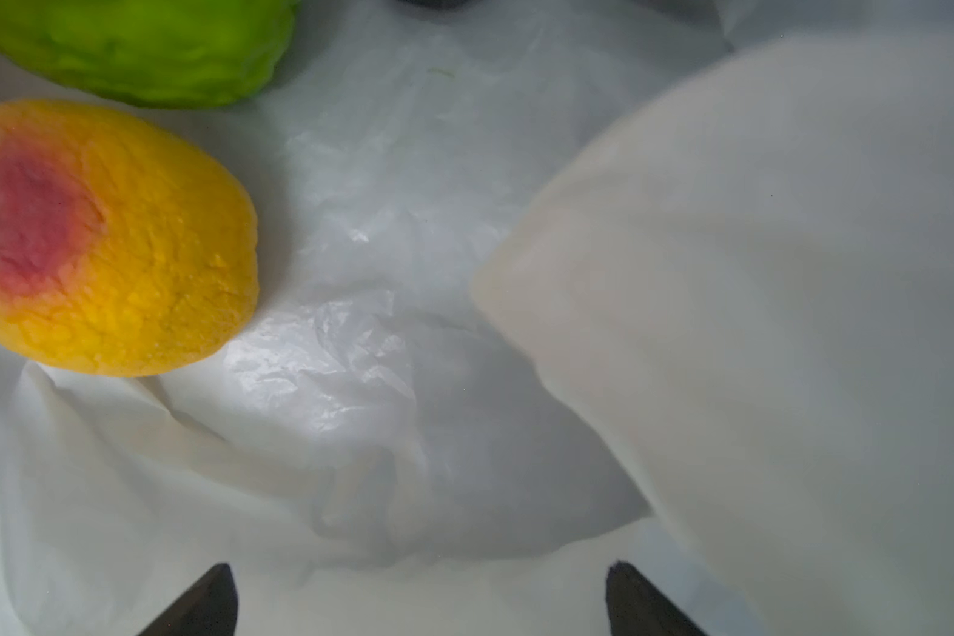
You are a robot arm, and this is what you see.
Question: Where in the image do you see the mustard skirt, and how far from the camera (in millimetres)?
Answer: Can't see any mustard skirt

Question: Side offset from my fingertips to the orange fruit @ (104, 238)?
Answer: 64 mm to the left

